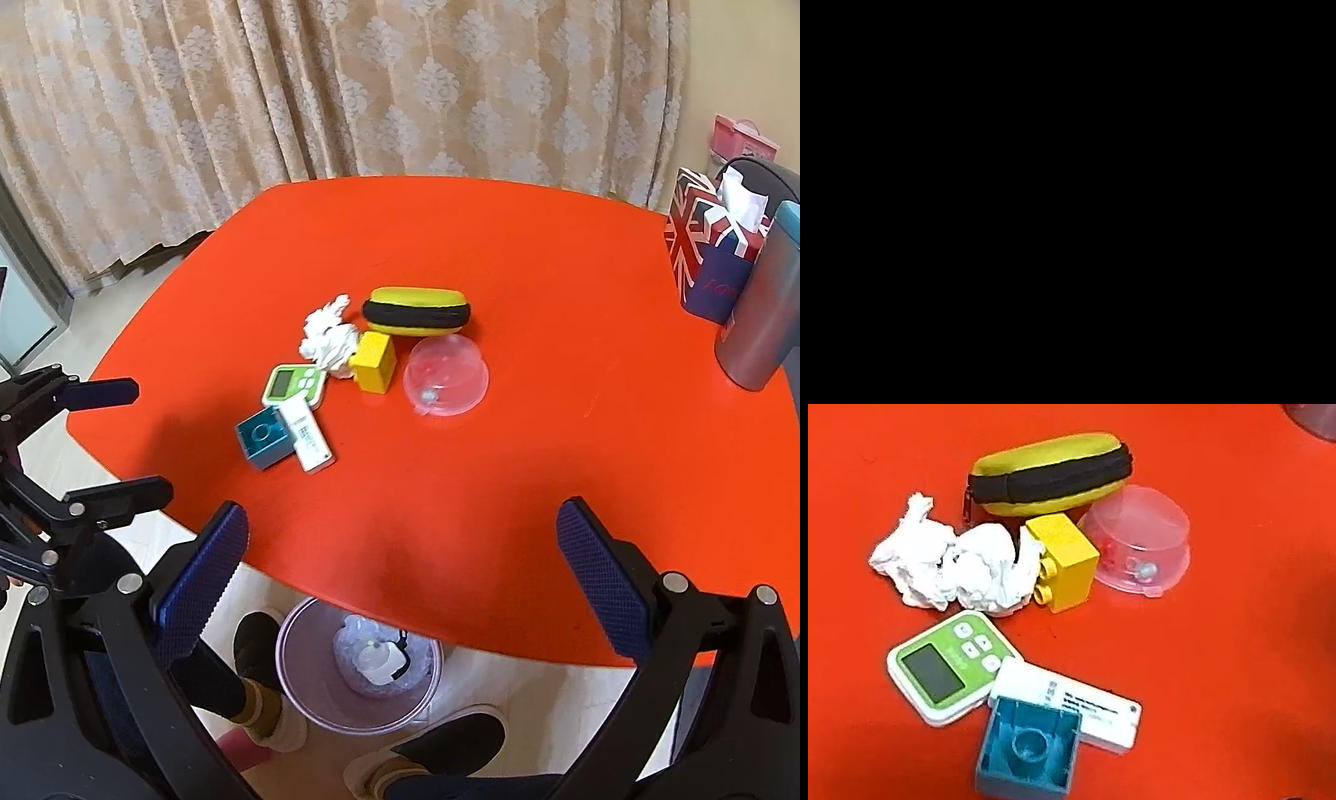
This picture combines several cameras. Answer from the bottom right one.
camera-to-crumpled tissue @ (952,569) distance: 23 centimeters.
